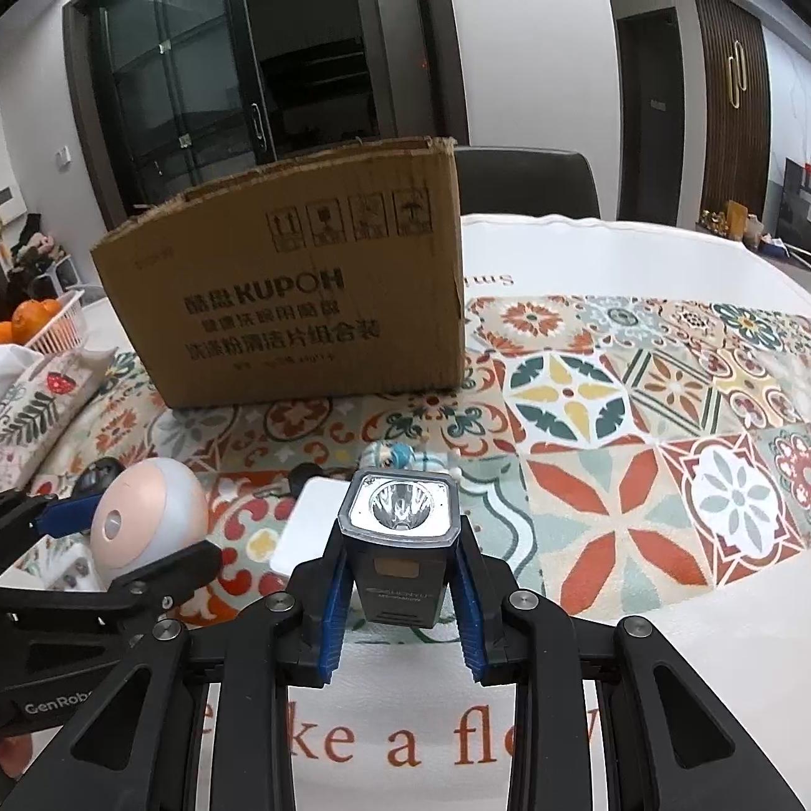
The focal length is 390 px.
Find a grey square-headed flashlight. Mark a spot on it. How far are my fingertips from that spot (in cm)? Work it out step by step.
Where the fingertips would meet: pixel (402, 535), depth ≈ 12.9 cm
Grey square-headed flashlight: pixel (398, 519), depth ≈ 8.7 cm
Forward = object depth - fingertip depth = 8.7 - 12.9 = -4.2 cm
Right of the fingertips ≈ -0.1 cm
Down from the fingertips ≈ -1.6 cm
Total distance = √(forward² + right² + down²) = √((-4.2)² + (-0.1)² + (-1.6)²) = 4.5 cm
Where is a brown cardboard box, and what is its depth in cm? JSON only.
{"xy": [315, 274], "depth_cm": 18.5}
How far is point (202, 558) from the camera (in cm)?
13.2
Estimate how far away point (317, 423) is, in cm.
24.3
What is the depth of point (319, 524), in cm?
16.4
